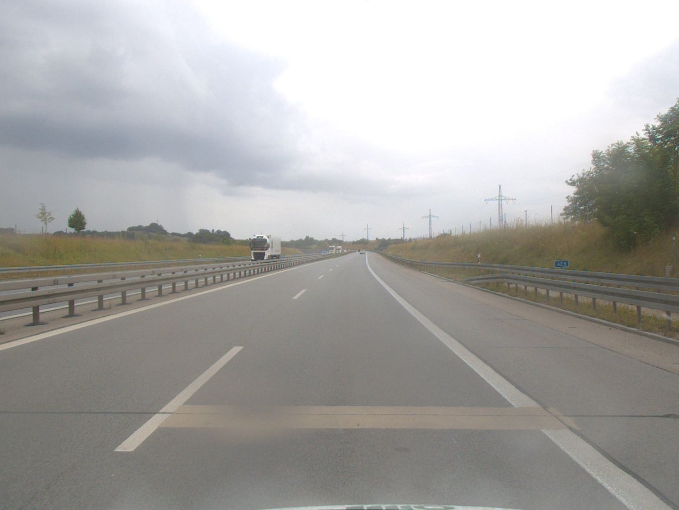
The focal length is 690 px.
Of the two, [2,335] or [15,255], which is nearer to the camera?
[2,335]

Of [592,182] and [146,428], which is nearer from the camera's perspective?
[146,428]

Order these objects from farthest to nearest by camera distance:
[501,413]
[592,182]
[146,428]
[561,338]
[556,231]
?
[556,231], [592,182], [561,338], [501,413], [146,428]

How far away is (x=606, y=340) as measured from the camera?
485 inches

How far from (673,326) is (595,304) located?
4.19 m

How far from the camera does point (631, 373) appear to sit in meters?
8.82

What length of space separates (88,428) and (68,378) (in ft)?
8.02

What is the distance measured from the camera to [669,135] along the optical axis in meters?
25.8

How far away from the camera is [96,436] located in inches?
228

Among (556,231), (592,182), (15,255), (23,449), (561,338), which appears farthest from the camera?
(15,255)

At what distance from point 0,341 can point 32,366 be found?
3.17 m

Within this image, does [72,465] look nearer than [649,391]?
Yes

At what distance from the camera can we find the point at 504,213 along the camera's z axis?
47.2 m

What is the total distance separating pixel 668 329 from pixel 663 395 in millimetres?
5900

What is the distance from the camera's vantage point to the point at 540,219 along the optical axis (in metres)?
42.2

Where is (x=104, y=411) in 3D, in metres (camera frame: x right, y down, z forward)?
(-2.25, 1.42, 6.66)

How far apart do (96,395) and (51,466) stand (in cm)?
237

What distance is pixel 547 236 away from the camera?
38.9m

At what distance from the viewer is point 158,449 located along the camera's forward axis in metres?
5.39

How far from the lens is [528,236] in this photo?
41.5 m

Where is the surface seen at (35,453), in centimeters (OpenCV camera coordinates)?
(-229, 142, 526)

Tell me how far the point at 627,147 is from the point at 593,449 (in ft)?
81.6

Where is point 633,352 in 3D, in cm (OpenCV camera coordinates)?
(474, 149, 1091)
